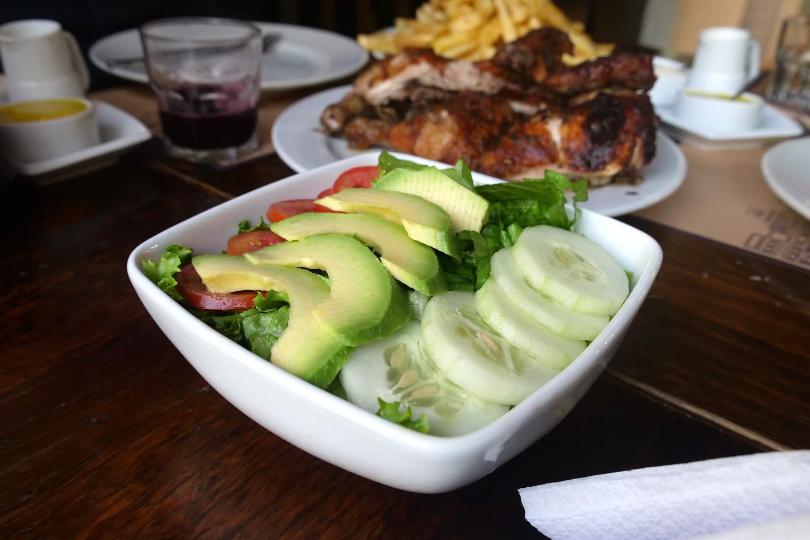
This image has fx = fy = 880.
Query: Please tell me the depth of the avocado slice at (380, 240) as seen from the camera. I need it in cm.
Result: Roughly 32.5 cm from the viewpoint.
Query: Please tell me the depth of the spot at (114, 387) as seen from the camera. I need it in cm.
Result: Roughly 34.9 cm from the viewpoint.
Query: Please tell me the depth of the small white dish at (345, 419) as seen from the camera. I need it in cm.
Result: Roughly 26.9 cm from the viewpoint.
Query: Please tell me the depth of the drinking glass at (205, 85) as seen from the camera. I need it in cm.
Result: Roughly 53.6 cm from the viewpoint.
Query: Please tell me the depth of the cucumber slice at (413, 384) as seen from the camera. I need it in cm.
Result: Roughly 29.2 cm from the viewpoint.
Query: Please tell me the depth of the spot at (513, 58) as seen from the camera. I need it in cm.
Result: Roughly 60.6 cm from the viewpoint.
